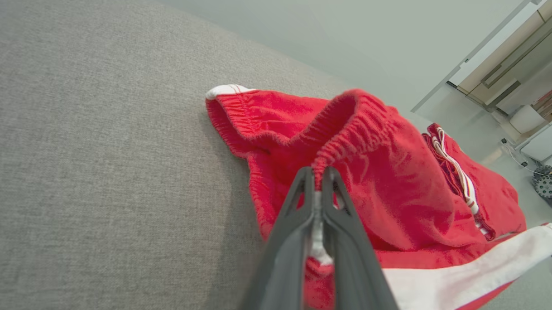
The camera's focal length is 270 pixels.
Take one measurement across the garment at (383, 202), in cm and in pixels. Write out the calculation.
True size ≈ 25.7 cm
Opposite edges: (209, 91), (509, 282)
Size in the image = √((509 − 209)² + (282 − 91)²) = 356 px
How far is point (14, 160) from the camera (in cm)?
12.8
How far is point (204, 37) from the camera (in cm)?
30.0
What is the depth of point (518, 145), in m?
2.74
